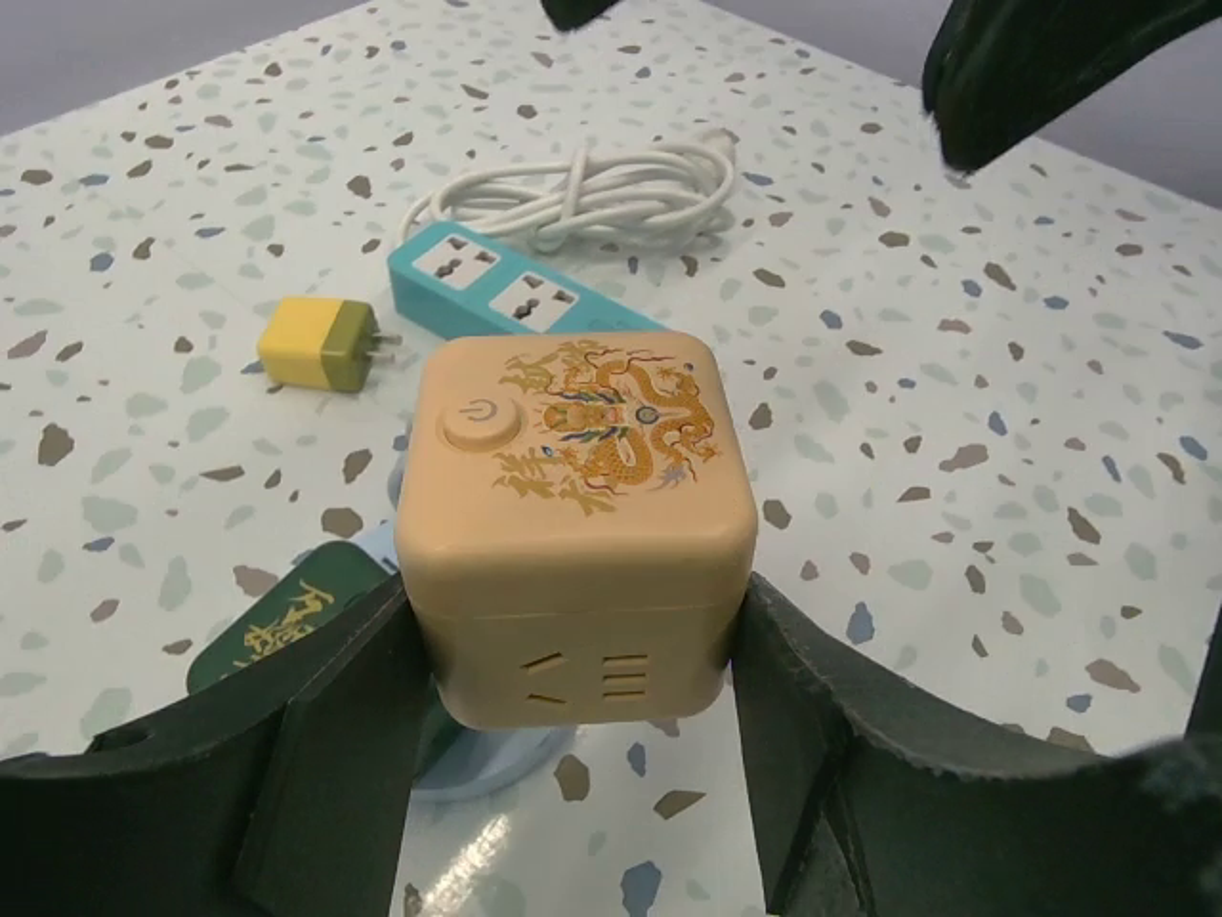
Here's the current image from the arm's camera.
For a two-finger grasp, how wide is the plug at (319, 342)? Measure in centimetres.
About 5.3 centimetres
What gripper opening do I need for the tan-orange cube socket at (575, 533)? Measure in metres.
About 0.054 metres
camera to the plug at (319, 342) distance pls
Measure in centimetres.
About 34.4 centimetres
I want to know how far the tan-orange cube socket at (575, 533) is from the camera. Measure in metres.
About 0.110 metres
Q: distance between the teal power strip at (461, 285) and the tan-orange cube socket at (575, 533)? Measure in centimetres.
About 28.6 centimetres
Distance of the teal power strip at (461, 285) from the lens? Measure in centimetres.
About 36.8 centimetres
